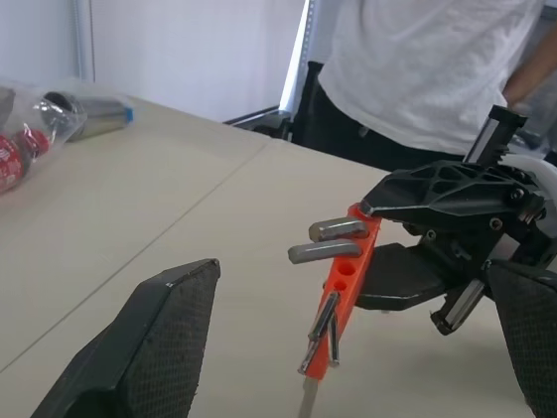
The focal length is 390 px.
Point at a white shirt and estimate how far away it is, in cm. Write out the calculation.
Location: (418, 69)
Endpoints: (320, 76), (508, 76)
Size in pixels = 508 - 320 = 188 px
Physical size ~ 37.9 cm
Distance from the camera = focal length * physical size / size in pixels = 390 * 37.9 / 188 = 78.6 cm
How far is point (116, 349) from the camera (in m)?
0.06
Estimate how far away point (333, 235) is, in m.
0.12
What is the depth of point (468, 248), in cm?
17.0
